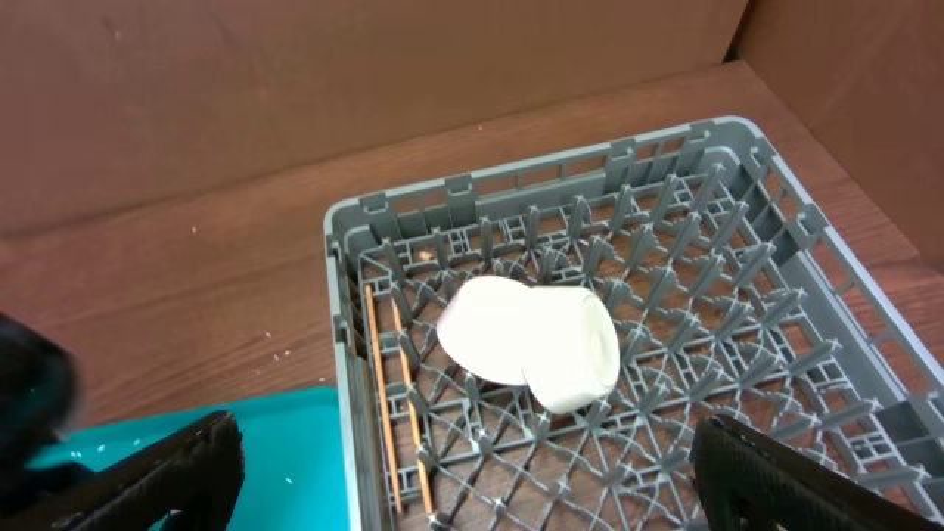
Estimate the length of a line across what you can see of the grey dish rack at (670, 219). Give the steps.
Actual size ≈ 49.2 cm
Opposite edges: (335, 333), (900, 316)
Apparent size = √((900 − 335)² + (333 − 316)²) = 565 px
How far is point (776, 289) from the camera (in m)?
0.517
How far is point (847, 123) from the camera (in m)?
0.584
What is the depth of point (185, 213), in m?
0.664
